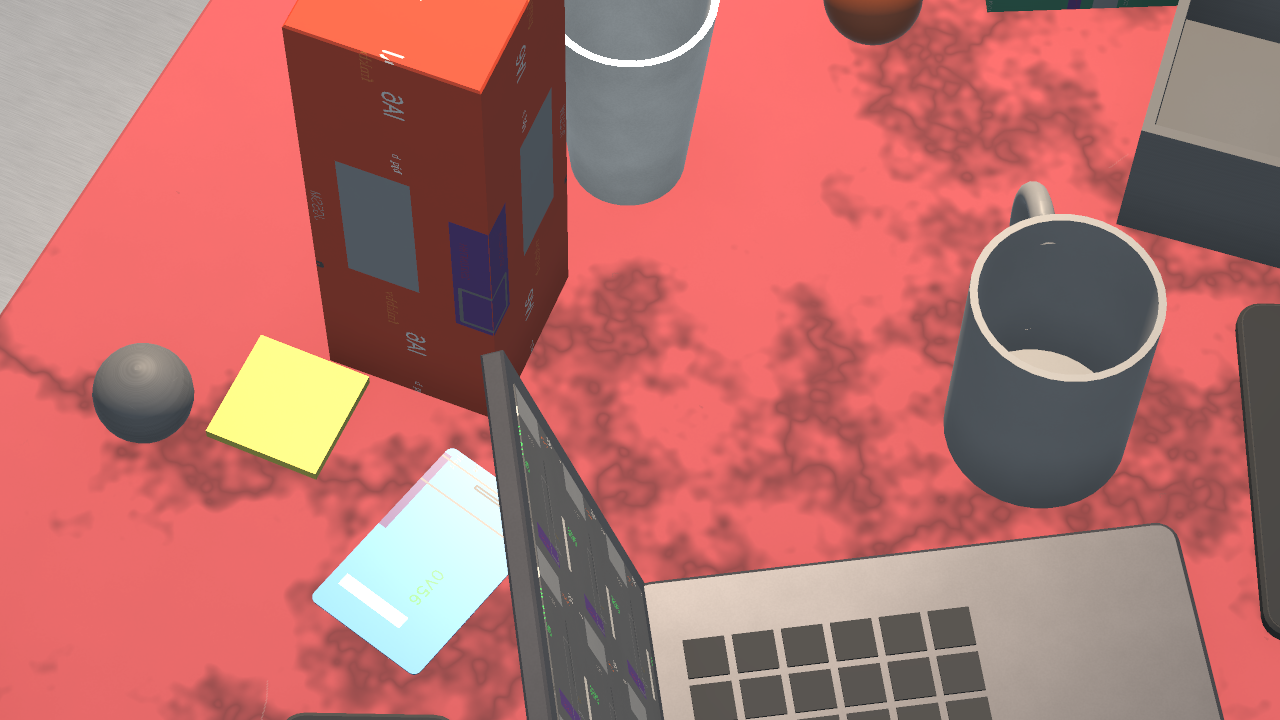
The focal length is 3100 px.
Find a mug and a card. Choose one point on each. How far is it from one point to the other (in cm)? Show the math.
Mug: at (1054, 323), depth ≈ 124.1 cm
Card: at (423, 565), depth ≈ 121.1 cm
Difference across the image ≈ 26.8 cm
Depth difference = 124.1 − 121.1 = 3.0 cm
Straight-line distance = √(difference across the image² + depth difference²) = √(26.8² + 3.0²) = 27.0 cm
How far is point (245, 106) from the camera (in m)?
1.32
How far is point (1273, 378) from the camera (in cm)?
125.0
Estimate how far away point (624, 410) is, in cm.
124.8
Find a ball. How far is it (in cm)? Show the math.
Pixel: (143, 393)
Edges: (107, 428), (178, 358)
Apparent size = √((178 − 107)² + (428 − 358)²) = 100 px
Actual size ≈ 3.9 cm
Depth = focal length × actual size / apparent size = 3100 × 3.9 / 100 = 120.9 cm
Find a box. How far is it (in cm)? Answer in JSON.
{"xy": [433, 181], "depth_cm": 110.8}
